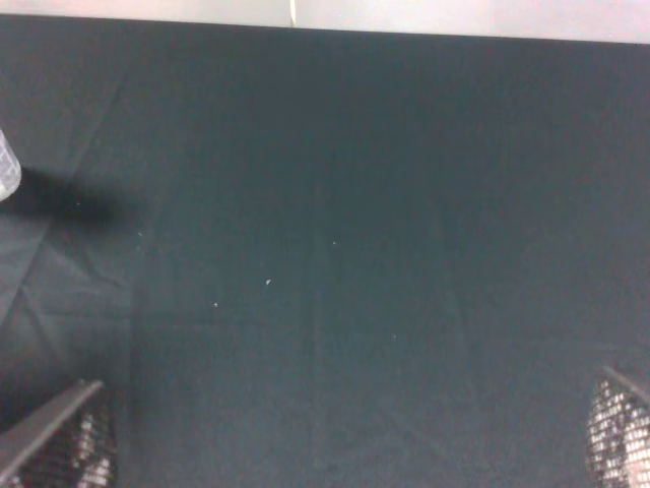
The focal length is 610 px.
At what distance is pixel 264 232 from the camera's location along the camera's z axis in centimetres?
47.2

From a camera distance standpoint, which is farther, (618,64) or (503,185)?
(618,64)

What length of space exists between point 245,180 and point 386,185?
117 mm

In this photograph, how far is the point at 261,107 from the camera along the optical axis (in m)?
0.572

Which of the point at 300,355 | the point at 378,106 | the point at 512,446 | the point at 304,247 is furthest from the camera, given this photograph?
the point at 378,106

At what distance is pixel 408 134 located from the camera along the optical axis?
54.8cm

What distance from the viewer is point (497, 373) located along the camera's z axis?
0.395 meters

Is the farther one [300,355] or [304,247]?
[304,247]

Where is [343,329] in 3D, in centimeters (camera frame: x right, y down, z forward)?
(1.5, 5.5, 41.6)

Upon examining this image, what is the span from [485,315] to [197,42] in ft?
1.368

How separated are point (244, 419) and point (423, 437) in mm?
108

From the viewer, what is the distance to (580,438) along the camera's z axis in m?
0.368

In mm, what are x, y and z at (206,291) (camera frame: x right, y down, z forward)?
(-83, 31, 436)

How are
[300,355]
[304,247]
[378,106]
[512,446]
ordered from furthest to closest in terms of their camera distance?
1. [378,106]
2. [304,247]
3. [300,355]
4. [512,446]

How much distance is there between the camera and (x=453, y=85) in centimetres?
59.4

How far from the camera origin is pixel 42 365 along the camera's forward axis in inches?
15.69

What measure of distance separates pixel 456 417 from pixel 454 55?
394 millimetres

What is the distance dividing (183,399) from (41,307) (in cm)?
12.8

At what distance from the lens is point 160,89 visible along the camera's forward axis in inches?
23.18

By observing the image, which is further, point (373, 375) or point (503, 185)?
point (503, 185)

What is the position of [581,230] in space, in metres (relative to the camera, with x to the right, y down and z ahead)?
(0.199, -0.014, 0.474)

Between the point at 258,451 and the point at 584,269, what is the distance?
0.265 m

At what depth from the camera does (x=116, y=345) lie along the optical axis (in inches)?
16.07
